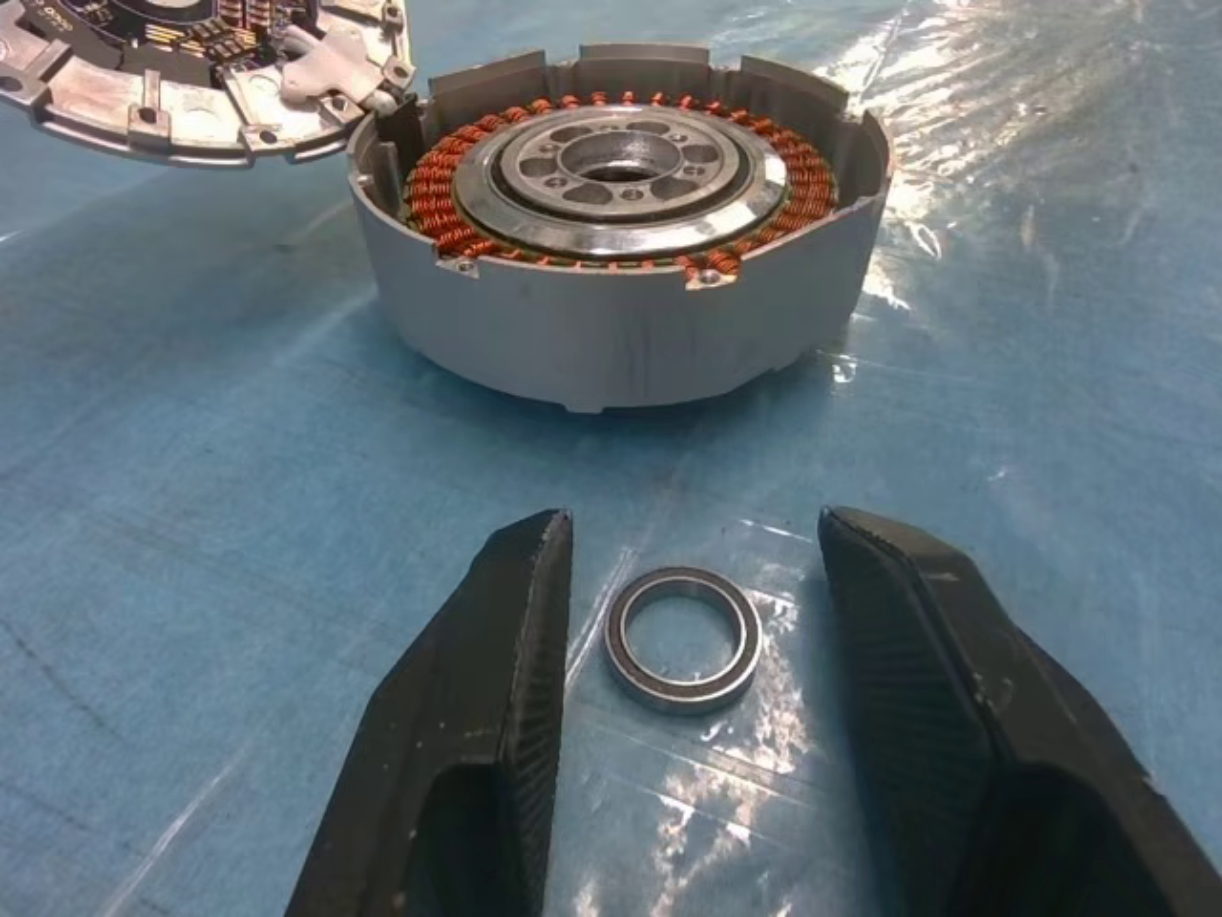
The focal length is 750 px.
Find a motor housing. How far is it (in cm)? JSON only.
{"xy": [623, 249], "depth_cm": 11.6}
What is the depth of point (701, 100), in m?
0.163
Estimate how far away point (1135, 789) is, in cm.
6.1
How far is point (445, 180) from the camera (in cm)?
13.6
